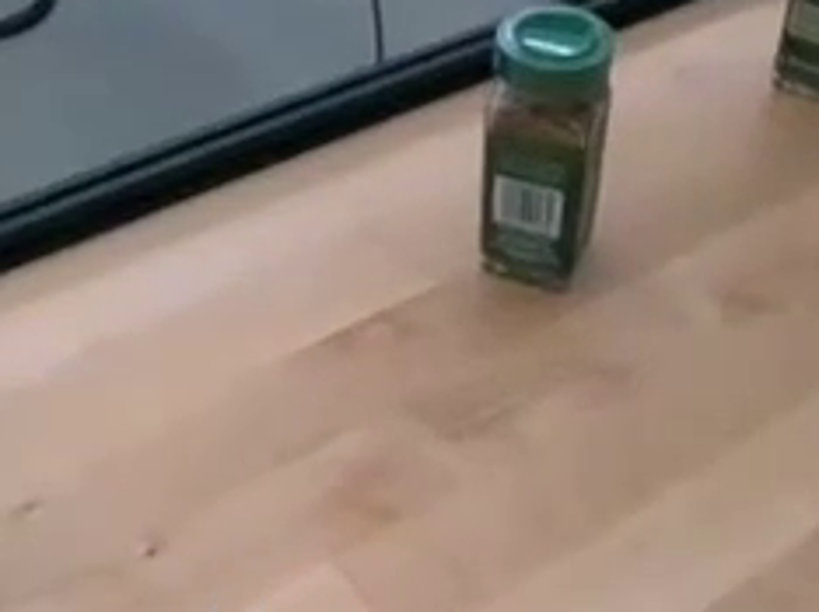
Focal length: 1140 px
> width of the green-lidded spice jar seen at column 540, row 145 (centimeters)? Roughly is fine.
~4 centimeters.
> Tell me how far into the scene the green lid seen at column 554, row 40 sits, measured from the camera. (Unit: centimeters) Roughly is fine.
~42 centimeters.
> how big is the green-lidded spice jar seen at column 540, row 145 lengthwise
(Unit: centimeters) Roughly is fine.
~11 centimeters.
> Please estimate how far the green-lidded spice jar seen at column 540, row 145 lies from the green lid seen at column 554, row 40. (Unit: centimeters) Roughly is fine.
~4 centimeters.
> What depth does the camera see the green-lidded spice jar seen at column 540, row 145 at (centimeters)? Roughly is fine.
~44 centimeters.
